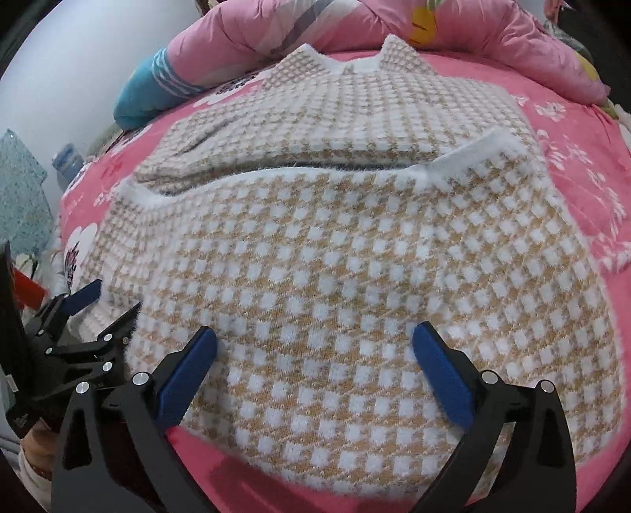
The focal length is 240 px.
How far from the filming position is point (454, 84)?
164 mm

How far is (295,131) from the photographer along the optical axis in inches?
6.07

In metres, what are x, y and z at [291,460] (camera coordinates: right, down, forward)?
(-0.009, 0.082, 0.074)

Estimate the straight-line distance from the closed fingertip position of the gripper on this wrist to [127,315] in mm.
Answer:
130

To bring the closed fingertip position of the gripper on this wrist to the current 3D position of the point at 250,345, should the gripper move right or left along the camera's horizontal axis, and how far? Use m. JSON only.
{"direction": "left", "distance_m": 0.029}

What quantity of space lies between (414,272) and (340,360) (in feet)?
0.175

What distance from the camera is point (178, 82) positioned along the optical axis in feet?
1.587

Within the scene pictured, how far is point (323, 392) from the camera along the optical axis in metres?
0.090

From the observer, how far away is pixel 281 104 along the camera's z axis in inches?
7.51

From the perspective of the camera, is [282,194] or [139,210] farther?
[139,210]

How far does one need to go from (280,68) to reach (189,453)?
17.41 inches

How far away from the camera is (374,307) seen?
10.7 centimetres

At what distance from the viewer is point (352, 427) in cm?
8.0

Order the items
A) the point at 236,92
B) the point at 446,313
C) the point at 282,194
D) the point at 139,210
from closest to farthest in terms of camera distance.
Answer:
1. the point at 446,313
2. the point at 282,194
3. the point at 139,210
4. the point at 236,92

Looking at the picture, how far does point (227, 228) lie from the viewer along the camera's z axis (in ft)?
0.430

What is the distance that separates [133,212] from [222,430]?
0.782ft

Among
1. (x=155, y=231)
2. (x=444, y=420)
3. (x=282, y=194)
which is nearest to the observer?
(x=444, y=420)

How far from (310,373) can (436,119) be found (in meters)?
0.173

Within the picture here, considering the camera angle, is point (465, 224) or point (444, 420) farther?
point (465, 224)

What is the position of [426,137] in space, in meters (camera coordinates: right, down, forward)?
(0.071, -0.077, 0.125)

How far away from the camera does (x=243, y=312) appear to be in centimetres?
10.8

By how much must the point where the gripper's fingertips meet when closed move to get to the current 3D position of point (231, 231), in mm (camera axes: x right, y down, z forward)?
(-46, -53, 0)

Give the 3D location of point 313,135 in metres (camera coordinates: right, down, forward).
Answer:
(0.000, -0.082, 0.144)

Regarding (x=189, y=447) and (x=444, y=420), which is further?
(x=189, y=447)

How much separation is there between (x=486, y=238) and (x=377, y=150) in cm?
8.0

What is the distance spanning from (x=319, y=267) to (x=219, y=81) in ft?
2.424

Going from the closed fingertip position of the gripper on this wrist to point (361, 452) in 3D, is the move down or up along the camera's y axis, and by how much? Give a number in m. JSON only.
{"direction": "down", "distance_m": 0.039}
